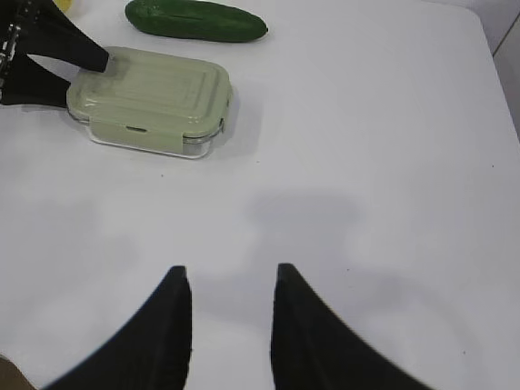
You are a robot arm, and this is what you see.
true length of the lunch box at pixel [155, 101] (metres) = 0.150
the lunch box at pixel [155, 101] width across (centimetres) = 10.4
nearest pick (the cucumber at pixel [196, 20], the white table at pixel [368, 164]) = white table
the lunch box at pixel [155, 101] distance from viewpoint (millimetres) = 417
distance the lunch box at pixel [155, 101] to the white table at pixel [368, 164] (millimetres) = 224
